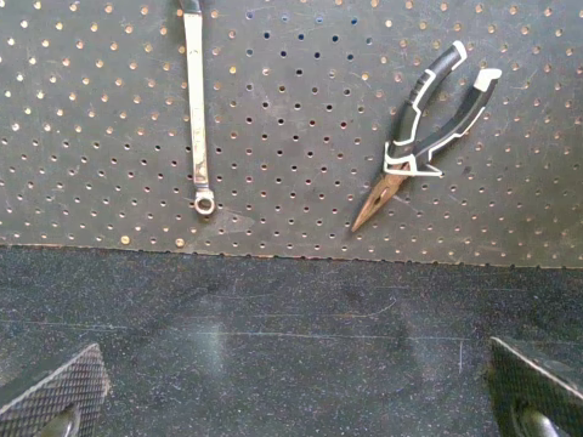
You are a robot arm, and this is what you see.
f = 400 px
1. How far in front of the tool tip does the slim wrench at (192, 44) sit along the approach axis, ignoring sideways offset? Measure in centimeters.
24.0 centimeters along the approach axis.
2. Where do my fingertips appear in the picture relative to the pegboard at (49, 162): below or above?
The fingertips appear below the pegboard at (49, 162) in the picture.
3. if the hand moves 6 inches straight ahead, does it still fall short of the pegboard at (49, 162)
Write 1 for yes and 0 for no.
1
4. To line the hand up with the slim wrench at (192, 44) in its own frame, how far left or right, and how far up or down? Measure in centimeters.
The gripper should go 8.4 centimeters to the left and 6.1 centimeters up.
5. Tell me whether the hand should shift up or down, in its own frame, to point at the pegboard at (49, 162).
To aim directly at the pegboard at (49, 162), the end effector must shift, in its own frame, down.
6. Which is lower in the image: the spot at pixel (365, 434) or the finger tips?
In the image, the spot at pixel (365, 434) appears lower than the finger tips.
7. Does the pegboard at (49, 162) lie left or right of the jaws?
It's left for the pegboard at (49, 162).
